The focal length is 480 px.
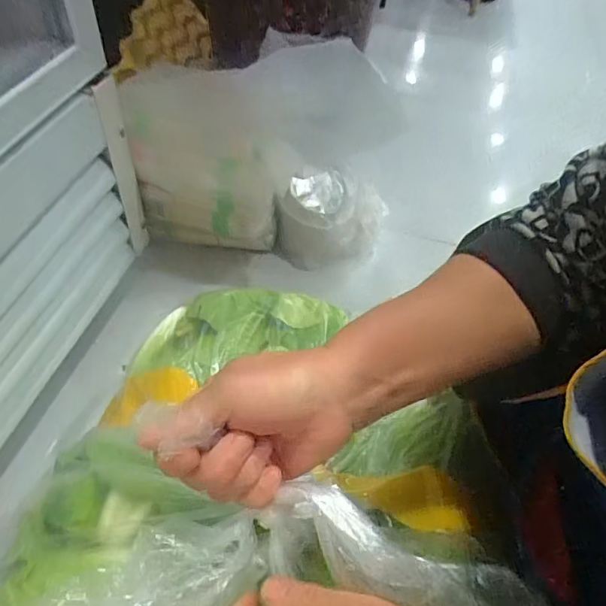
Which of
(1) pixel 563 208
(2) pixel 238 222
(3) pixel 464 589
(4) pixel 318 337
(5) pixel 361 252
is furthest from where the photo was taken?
(5) pixel 361 252

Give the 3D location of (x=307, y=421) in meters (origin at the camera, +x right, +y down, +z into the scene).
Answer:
(0.002, 0.062, 0.250)

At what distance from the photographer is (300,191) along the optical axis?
84.2cm

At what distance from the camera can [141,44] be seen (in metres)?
0.778

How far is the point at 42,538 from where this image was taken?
0.363 meters

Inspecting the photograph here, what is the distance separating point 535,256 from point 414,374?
110mm

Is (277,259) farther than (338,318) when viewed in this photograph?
Yes

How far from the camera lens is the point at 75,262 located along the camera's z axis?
2.331ft

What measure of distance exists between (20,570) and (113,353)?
17.90 inches

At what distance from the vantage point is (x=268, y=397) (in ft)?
0.803

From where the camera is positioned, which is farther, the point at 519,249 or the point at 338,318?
the point at 338,318

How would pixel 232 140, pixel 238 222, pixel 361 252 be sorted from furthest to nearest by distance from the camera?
pixel 361 252, pixel 238 222, pixel 232 140

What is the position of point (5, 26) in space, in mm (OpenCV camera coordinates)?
(-372, -346, 596)

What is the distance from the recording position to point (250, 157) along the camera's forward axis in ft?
2.422

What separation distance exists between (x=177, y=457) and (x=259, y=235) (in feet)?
2.147

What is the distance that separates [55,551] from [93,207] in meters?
0.487

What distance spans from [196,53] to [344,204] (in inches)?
15.03

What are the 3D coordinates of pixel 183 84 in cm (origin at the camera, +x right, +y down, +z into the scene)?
(-16.2, -29.7, 64.8)

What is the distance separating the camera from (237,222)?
2.683 ft

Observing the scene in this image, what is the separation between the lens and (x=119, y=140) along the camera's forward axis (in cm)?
65.8

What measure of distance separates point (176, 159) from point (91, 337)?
314mm

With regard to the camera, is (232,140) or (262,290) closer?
(262,290)

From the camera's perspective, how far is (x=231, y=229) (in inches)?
32.76
